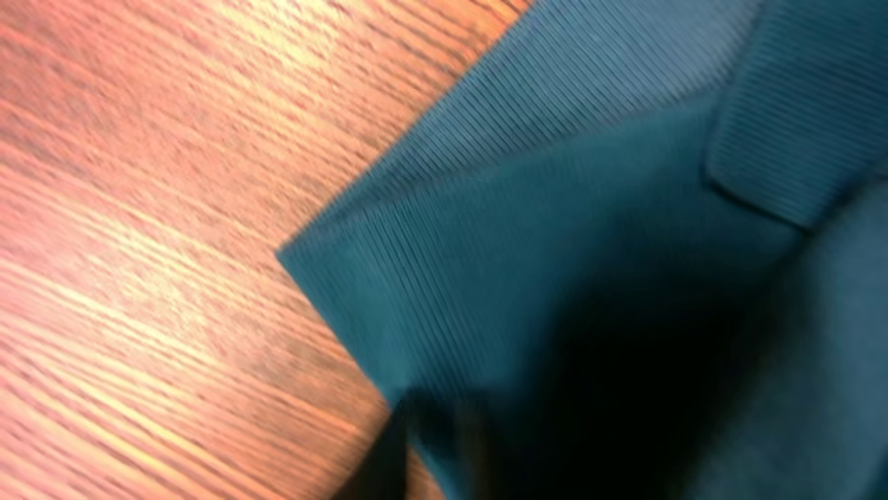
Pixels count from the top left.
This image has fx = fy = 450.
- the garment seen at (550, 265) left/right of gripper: Right
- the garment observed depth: 10.5 centimetres
